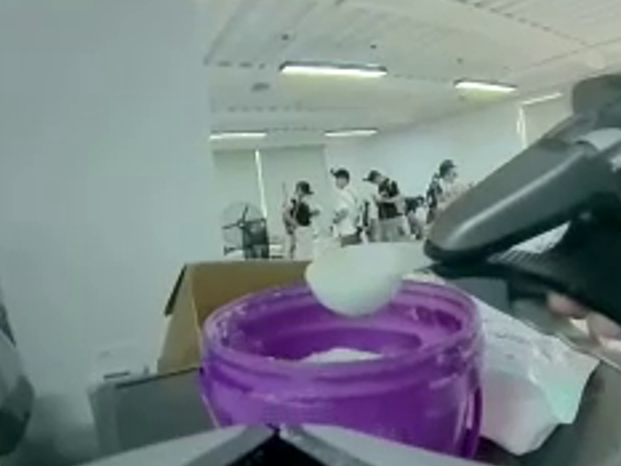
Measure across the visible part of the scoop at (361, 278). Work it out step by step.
Actual span ~ 4.5 cm
Opposite edges: (308, 283), (411, 275)
Span in the image = sqrt((411 - 308)**2 + (283 - 275)**2) = 103 px
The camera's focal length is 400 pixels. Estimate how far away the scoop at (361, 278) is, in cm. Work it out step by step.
Distance = focal length * actual span / span in the image = 400 * 4.5 / 103 = 17.5 cm
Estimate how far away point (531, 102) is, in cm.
455.3
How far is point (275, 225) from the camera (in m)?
4.98
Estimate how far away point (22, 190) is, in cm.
120.5
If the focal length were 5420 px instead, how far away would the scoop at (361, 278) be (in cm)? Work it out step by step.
Distance = focal length * actual span / span in the image = 5420 * 4.5 / 103 = 236.8 cm
